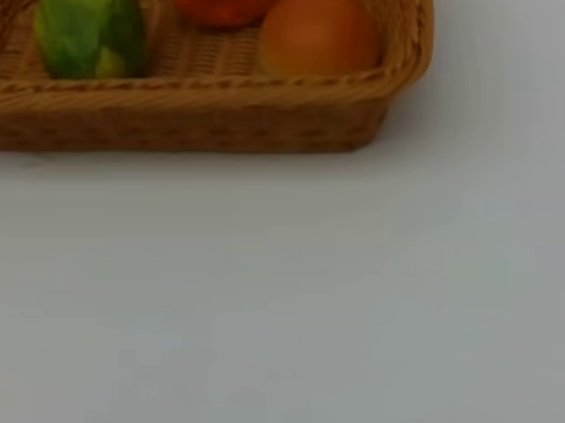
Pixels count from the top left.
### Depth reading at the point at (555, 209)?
0.506 meters.

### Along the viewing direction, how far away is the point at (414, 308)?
I'd say 0.469 meters.

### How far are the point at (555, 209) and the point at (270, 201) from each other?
About 0.145 meters.

